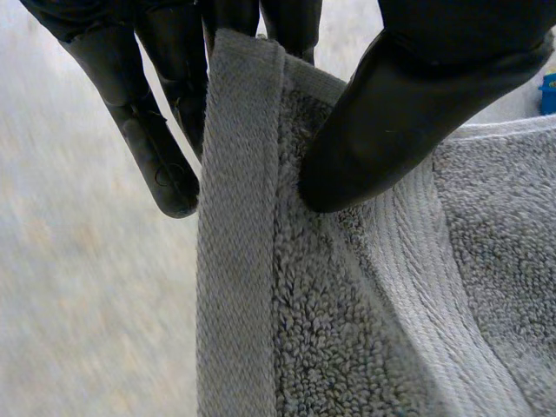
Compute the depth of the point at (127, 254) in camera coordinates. 564 millimetres.
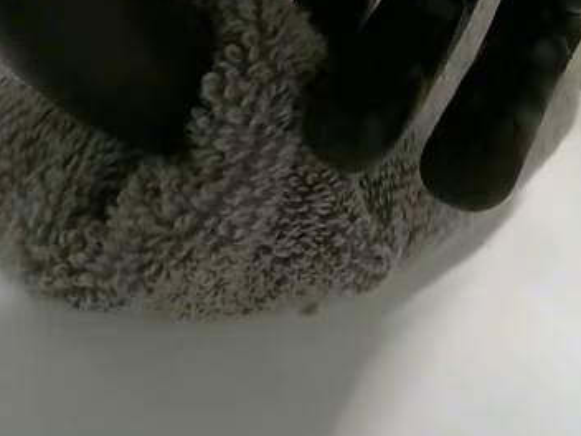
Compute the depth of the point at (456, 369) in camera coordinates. 169 millimetres.
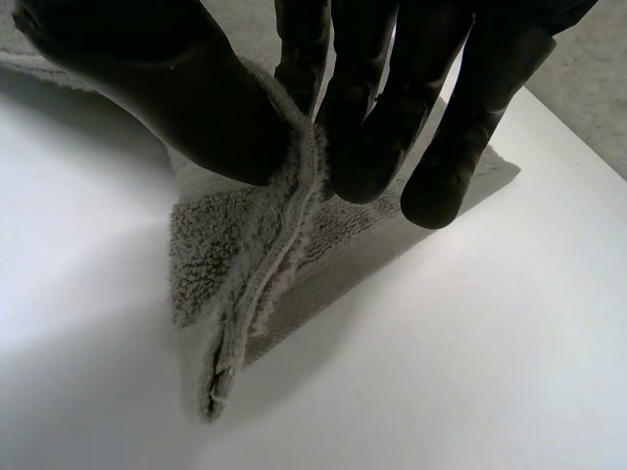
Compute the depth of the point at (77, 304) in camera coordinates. 140 millimetres.
